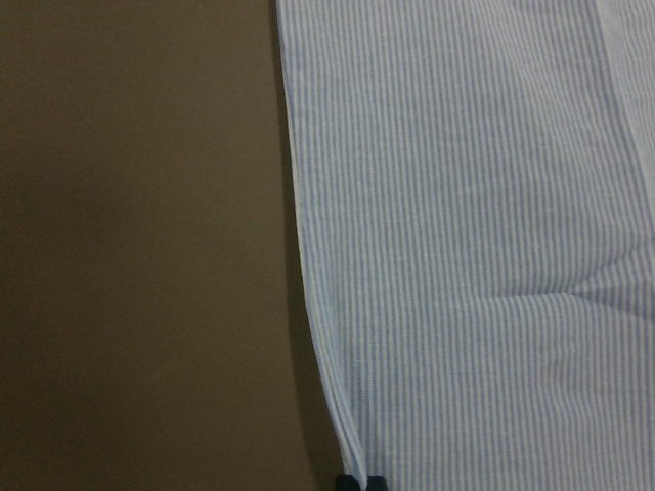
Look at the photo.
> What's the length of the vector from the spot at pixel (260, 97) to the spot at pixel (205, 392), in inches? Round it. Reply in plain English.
Straight-line distance, the spot at pixel (260, 97) to the spot at pixel (205, 392): 4 in.
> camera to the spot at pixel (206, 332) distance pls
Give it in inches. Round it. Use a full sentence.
In camera coordinates, the spot at pixel (206, 332) has a depth of 6 in.
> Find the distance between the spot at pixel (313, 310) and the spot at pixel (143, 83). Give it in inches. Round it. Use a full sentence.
The Euclidean distance from the spot at pixel (313, 310) to the spot at pixel (143, 83) measures 4 in.
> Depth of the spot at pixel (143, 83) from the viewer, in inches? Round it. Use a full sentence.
The image puts the spot at pixel (143, 83) at a depth of 7 in.
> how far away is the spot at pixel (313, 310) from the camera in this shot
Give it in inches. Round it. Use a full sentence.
Looking through the camera, the spot at pixel (313, 310) is about 7 in away.
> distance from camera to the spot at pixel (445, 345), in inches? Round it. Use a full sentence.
The spot at pixel (445, 345) sits 7 in from the camera.
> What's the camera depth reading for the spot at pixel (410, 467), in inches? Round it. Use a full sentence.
The distance between the lens and the spot at pixel (410, 467) is 7 in.
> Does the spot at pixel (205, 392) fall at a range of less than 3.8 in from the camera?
no
